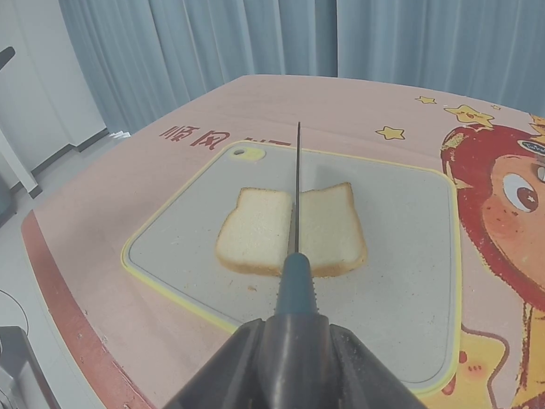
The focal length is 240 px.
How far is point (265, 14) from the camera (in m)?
0.929
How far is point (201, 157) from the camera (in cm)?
29.0
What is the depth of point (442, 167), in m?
0.234
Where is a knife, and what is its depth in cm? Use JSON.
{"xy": [297, 199], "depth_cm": 20.3}
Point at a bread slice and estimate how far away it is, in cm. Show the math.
Location: (261, 231)
Edge pixels: (221, 226), (289, 235)
Span in pixels = √((289 - 221)² + (235 - 226)²) = 69 px
True span ≈ 5.1 cm
Depth = focal length · true span / span in pixels = 240 · 5.1 / 69 = 17.7 cm
